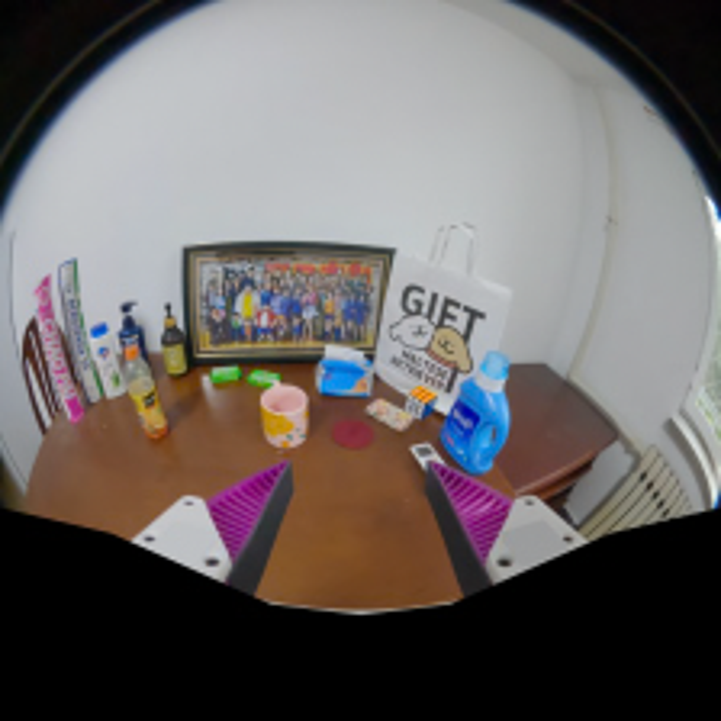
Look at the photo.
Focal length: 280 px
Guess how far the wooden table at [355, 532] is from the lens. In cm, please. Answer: Depth: 39.4 centimeters.
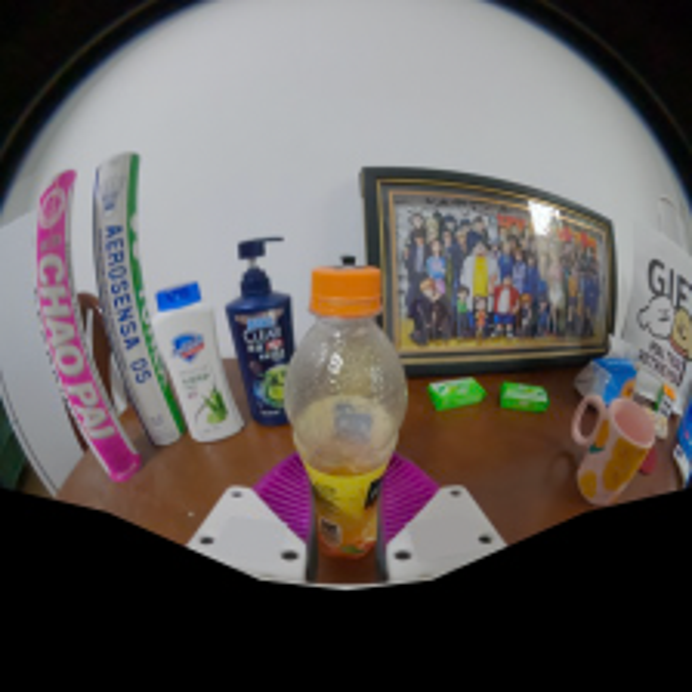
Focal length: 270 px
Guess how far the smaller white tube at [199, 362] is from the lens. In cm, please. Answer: Depth: 28.1 centimeters.
